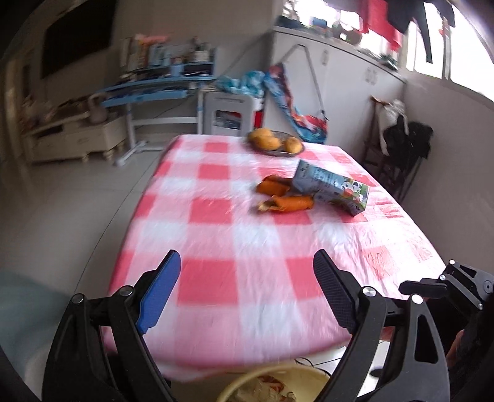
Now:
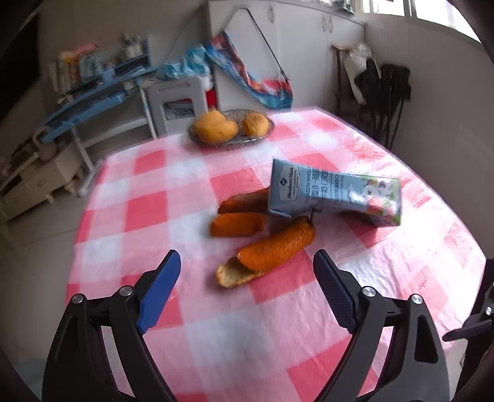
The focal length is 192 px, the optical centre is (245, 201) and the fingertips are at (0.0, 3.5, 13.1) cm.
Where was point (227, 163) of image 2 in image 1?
[270, 162]
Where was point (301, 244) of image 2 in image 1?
[305, 205]
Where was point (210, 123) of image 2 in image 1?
[263, 135]
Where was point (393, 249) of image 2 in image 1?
[361, 229]
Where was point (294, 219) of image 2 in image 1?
[303, 195]
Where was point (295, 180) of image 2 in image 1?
[308, 169]
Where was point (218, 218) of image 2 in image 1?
[263, 182]
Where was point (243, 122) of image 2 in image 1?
[284, 142]
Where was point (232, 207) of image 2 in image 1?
[271, 179]
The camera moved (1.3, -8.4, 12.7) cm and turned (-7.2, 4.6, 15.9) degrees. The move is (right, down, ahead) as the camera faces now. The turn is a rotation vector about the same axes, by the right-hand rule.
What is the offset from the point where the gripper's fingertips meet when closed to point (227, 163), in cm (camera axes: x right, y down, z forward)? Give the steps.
Same point in image 1: (270, 162)
Lens distortion: small
With the camera's turn undone = (270, 162) rotated by (7.2, -4.6, -15.9) degrees = (240, 133)
Disparity in y = 133 - 163 = -30 px
Pixels from centre = 133 - 201 = -68 px
Depth = (focal length × move down - pixels from centre × move ahead) / disparity = (192 × (-8.4) - (-68) × 12.7) / (-30) = (-1612.8 - (-863.6)) / (-30) = -749.2 / (-30) = 25.0 cm
Right of the camera = (x - centre x) × depth / focal length = (227 - 245) × 25.0 / 192 = -2.3 cm
Down from the camera = (y - centre y) × depth / focal length = (163 - 201) × 25.0 / 192 = -4.9 cm
From the fingertips = (right, down, depth) - fingertips = (-2.3, -4.9, 25.0) - (0.0, 3.5, 13.1) = (-2.3, -8.4, 11.9) cm
Is that point where the fingertips would close? no
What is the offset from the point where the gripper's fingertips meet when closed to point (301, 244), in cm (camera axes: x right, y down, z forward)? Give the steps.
Same point in image 1: (305, 205)
Lens distortion: small
With the camera's turn undone = (305, 205) rotated by (7.2, -4.6, -15.9) degrees = (285, 167)
Disparity in y = 167 - 244 = -77 px
Pixels from centre = 167 - 201 = -34 px
Depth = (focal length × move down - pixels from centre × move ahead) / disparity = (192 × (-8.4) - (-34) × 12.7) / (-77) = (-1612.8 - (-431.8)) / (-77) = -1181 / (-77) = 15.3 cm
Right of the camera ≈ 4.7 cm
Down from the camera ≈ 3.6 cm
From the fingertips = (right, down, depth) - fingertips = (4.7, 3.6, 15.3) - (0.0, 3.5, 13.1) = (4.7, 0.1, 2.2) cm
Is that point where the fingertips would close? no
